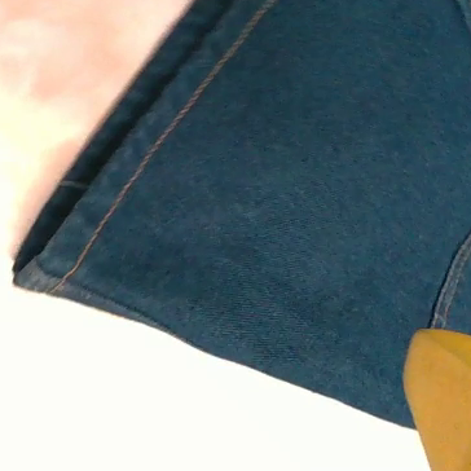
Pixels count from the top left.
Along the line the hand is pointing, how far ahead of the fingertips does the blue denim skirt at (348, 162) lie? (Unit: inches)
5.6 inches.
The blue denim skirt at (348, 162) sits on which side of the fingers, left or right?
Right.
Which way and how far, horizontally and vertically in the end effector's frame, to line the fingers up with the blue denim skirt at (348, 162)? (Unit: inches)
3.0 inches right and 1.2 inches down.
